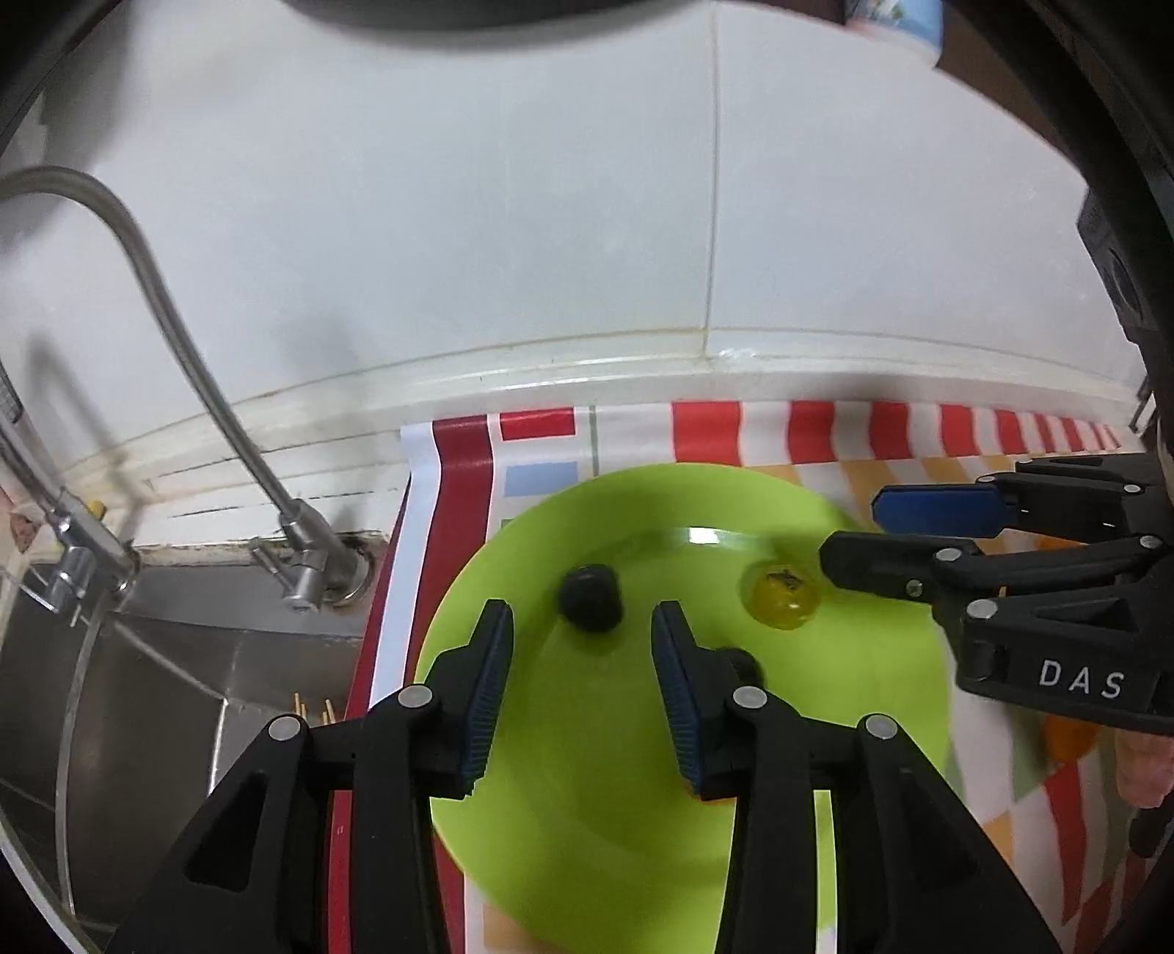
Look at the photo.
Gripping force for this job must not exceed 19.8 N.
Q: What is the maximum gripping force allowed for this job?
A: The maximum gripping force allowed is 19.8 N.
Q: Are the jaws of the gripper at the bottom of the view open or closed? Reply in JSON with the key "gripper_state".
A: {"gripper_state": "open"}
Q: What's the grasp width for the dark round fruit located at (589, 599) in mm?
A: 26
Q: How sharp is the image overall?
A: Somewhat soft and blurry
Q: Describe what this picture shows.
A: A gripper's open jaws reach over a green plate holding small round items on a colourful patterned cover beside a metal sink, with another gripper coming in from the right.
